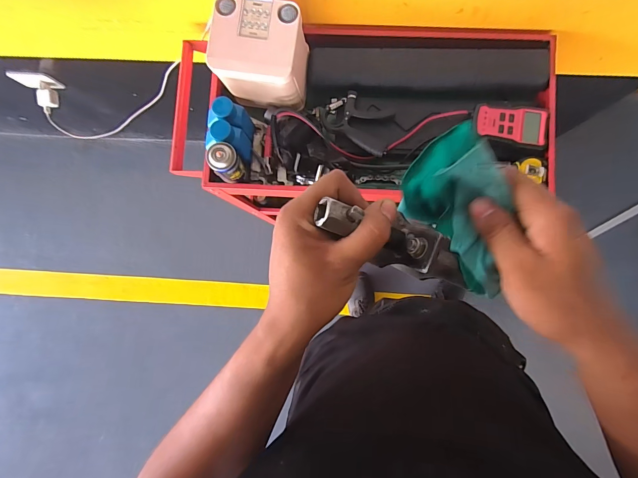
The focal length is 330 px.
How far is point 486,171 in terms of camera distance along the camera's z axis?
22.8 cm

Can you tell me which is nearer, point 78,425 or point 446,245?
point 446,245

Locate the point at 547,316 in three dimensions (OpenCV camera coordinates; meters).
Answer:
(0.149, 0.050, 0.206)

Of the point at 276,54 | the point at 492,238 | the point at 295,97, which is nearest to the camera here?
the point at 492,238

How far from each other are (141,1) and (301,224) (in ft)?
2.602

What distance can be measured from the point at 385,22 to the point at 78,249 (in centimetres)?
159.4

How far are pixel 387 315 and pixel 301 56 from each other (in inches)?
19.13

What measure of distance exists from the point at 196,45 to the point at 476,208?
2.348 ft

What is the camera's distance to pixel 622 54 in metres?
0.696

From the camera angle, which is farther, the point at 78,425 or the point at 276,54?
the point at 78,425

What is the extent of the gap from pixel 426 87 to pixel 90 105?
1097mm

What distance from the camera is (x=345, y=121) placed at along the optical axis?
670 millimetres

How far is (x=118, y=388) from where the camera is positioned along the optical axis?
1.624 m

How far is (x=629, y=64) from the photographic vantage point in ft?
2.332

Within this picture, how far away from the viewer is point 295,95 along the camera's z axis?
662 mm

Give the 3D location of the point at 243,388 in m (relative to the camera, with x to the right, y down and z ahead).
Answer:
(-0.059, 0.118, 0.266)

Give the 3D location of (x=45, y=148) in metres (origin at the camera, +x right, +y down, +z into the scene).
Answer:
(-1.180, -0.393, 1.538)

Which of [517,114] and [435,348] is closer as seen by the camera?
[435,348]

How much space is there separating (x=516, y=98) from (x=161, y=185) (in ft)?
4.776

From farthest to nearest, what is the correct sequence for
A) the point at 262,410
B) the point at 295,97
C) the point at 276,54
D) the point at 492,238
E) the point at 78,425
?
the point at 78,425 > the point at 295,97 > the point at 276,54 > the point at 262,410 > the point at 492,238

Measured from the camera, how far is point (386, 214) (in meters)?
0.228

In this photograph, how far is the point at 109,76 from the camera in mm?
1059

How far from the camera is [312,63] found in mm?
688
